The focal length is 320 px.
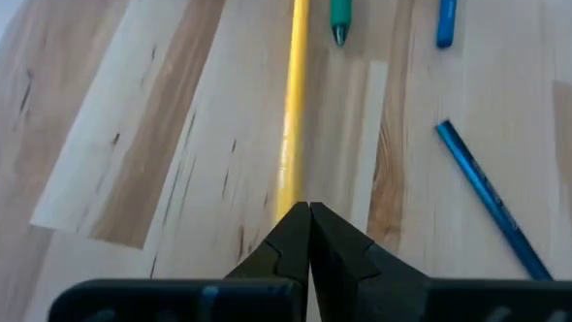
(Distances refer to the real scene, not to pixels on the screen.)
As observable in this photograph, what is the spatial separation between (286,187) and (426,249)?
0.066 m

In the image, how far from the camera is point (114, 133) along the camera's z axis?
5.16 inches

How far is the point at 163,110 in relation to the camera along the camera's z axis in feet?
0.448

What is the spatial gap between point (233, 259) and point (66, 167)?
0.251 feet

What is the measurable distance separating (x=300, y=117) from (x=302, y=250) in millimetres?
80

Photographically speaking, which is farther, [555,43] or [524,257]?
[555,43]

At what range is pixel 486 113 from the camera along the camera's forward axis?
158mm

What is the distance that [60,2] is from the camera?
145 mm

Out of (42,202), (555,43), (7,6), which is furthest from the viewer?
(555,43)

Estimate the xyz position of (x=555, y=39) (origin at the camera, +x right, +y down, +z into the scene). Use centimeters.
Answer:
(15.3, -6.9, 17.8)

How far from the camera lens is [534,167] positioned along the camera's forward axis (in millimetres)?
152

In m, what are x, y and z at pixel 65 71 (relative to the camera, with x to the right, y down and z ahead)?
(-0.096, -0.039, 0.136)

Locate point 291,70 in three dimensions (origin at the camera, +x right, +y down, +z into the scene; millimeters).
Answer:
(2, -42, 146)

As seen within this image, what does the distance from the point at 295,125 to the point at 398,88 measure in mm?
58

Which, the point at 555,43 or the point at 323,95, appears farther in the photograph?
the point at 555,43

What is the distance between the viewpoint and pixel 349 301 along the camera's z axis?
6.4 centimetres

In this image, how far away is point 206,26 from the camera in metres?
0.151

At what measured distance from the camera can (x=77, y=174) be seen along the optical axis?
0.408 ft

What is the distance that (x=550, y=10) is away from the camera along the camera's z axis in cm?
18.5

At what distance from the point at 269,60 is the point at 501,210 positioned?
0.128m

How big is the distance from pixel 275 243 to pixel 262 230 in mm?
56

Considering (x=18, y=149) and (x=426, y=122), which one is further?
(x=426, y=122)

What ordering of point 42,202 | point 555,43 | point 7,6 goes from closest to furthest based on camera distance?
1. point 42,202
2. point 7,6
3. point 555,43
